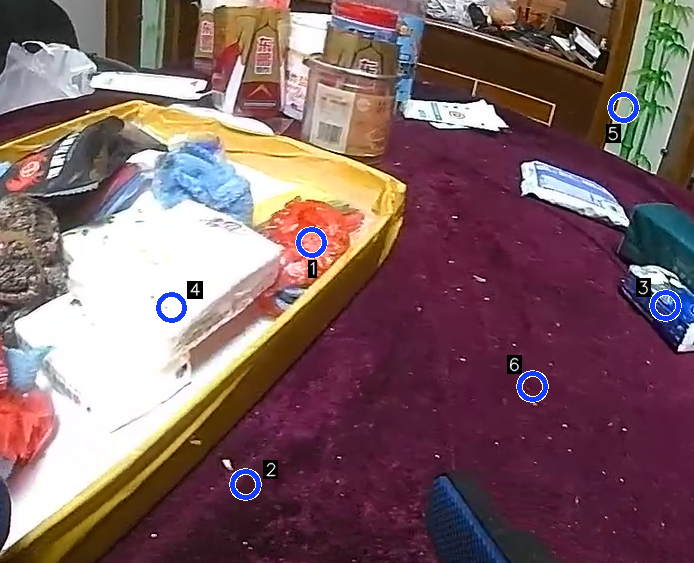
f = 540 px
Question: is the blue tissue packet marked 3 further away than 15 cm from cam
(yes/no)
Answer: Yes.

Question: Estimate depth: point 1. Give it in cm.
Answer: 25.7

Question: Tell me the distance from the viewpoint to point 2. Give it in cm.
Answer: 18.1

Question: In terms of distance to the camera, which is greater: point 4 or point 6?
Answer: point 6

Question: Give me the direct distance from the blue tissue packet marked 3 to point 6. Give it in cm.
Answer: 16.1

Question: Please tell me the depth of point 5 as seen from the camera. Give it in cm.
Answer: 126.2

